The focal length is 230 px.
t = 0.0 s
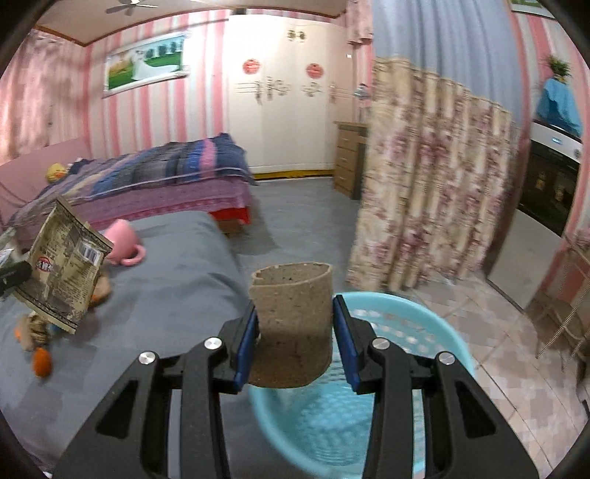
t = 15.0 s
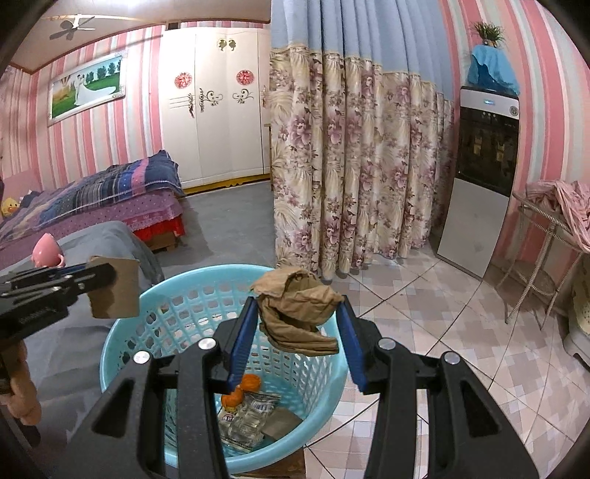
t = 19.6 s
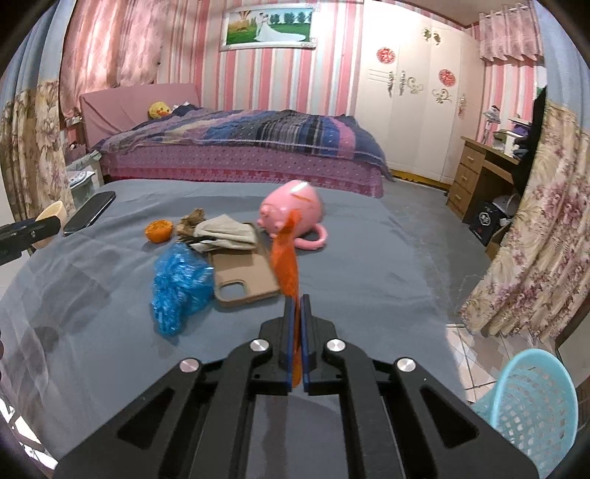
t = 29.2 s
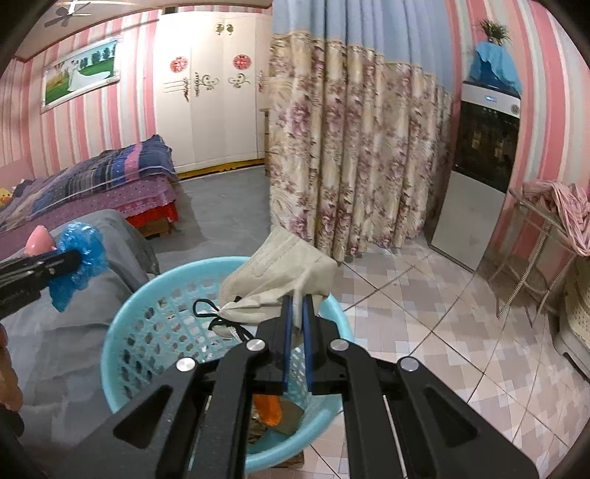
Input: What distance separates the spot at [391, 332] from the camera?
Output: 75.3 cm
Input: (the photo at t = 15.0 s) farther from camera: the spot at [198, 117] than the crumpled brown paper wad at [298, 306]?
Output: yes
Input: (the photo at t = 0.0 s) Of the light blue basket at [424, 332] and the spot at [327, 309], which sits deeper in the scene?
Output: the light blue basket at [424, 332]
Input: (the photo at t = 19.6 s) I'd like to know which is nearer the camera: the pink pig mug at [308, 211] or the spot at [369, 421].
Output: the spot at [369, 421]
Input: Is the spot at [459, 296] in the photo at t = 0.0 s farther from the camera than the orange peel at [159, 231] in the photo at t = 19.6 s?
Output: yes
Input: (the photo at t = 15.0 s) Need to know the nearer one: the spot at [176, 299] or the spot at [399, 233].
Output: the spot at [176, 299]
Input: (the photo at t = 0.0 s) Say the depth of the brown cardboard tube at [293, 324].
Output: 10.1 cm
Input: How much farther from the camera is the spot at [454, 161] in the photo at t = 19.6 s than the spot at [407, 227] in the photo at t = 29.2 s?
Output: 103.9 cm
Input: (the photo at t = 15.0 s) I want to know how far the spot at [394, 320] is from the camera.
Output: 82.0 cm
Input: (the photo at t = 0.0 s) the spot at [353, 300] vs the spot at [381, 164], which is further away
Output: the spot at [381, 164]
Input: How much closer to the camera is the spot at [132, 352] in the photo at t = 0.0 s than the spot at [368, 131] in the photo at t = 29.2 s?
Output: 54.8 cm
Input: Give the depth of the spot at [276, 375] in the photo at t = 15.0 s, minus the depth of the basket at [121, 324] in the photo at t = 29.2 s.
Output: 16.9 cm
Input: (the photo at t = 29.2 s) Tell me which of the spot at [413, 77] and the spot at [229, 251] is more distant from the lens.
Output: the spot at [229, 251]
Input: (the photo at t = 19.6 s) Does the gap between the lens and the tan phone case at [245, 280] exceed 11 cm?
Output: yes
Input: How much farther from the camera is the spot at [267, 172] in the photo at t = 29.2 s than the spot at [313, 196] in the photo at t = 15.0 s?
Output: 157.6 cm
